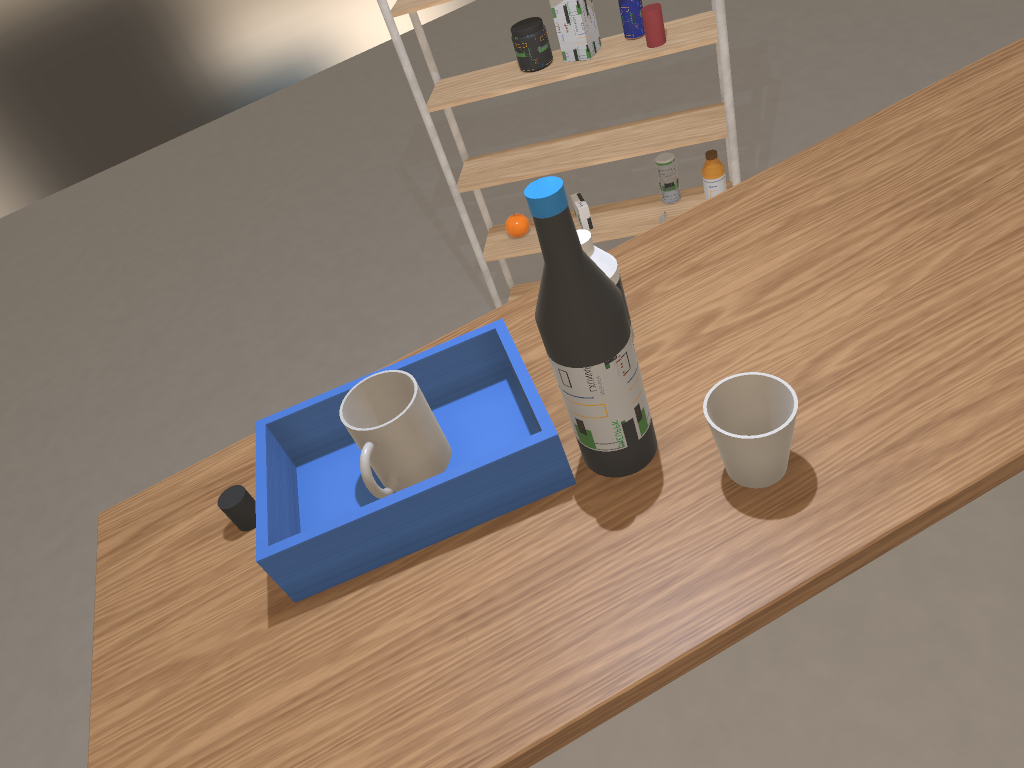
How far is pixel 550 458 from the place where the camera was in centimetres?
69.9

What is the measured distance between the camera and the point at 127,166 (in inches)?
177.61

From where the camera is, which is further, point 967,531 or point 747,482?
point 967,531

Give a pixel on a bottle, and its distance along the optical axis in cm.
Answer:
[589,343], 60.5 cm

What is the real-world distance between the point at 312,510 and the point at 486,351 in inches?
10.19

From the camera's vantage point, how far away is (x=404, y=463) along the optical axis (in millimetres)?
753

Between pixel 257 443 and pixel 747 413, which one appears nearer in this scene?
pixel 747 413

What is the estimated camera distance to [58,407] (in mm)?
2715

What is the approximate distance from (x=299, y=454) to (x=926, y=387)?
66.0 centimetres

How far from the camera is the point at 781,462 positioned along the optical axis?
64.5 cm

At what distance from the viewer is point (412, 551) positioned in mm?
727

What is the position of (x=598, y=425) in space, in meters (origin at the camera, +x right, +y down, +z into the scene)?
(0.079, 0.038, 0.672)

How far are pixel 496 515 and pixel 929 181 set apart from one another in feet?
2.206

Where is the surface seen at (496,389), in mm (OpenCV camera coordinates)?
(-18, 6, 860)

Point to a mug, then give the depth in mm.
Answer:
(398,440), 733 mm

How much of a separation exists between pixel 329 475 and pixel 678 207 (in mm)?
1502

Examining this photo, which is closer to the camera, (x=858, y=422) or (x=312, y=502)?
(x=858, y=422)

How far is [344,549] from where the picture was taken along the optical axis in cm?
69.9

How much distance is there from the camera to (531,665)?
61.0 centimetres
